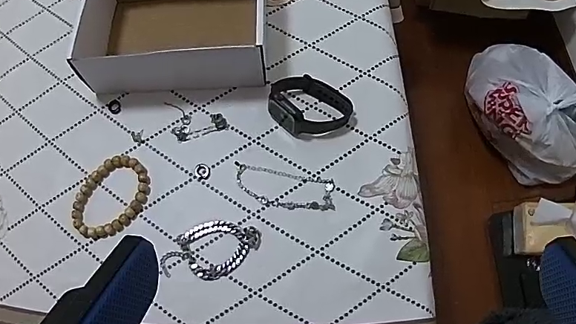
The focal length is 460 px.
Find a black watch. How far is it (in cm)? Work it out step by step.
Position in the image: (283, 108)
Edges: (268, 108), (350, 101)
Span in the image = sqrt((350 - 268)^2 + (108 - 101)^2) = 82 px
True span: about 7.5 cm
Distance from the camera = focal length * true span / span in the image = 460 * 7.5 / 82 = 42.1 cm
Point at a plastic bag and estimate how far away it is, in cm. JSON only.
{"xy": [535, 115], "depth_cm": 74.7}
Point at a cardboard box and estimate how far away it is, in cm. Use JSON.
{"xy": [164, 21], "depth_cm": 45.3}
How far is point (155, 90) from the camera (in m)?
0.417
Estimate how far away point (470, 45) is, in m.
1.014
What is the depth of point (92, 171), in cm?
37.8
